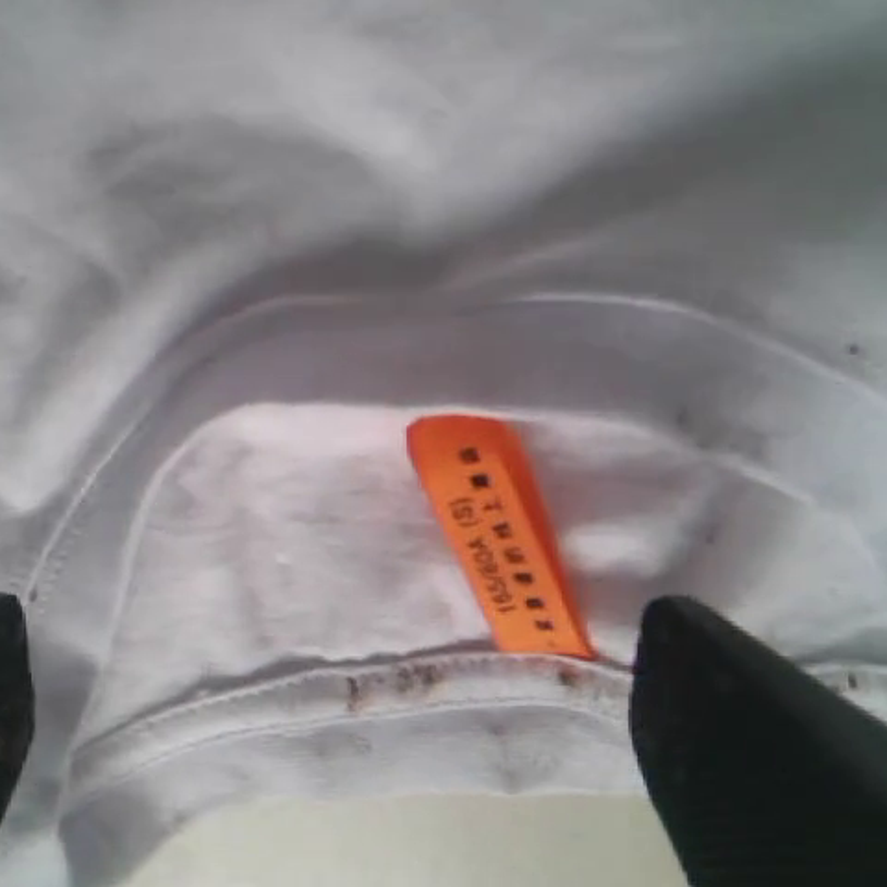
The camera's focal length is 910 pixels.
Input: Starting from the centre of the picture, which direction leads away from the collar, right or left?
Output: right
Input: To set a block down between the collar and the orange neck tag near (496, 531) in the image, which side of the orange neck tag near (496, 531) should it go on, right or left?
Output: left
